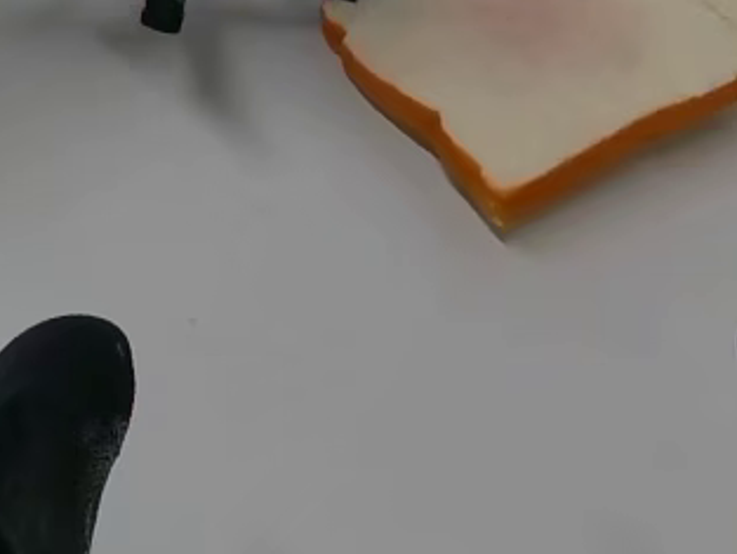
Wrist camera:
The camera depth at the spot at pixel column 674, row 281 is 26.2 cm.
The range from the camera to the spot at pixel column 693, row 210 is 28.0 cm.
The photo places the spot at pixel column 596, row 496 at a depth of 21.7 cm.
The distance between the lens and the spot at pixel column 639, row 314 is 25.4 cm.
The z-distance from the camera to the spot at pixel column 462, row 324 is 25.2 cm.
From the spot at pixel column 582, row 347 to the spot at pixel column 596, row 496 it is 4.4 cm.
The spot at pixel column 462, row 324 and the spot at pixel column 674, row 281 are 6.2 cm apart.
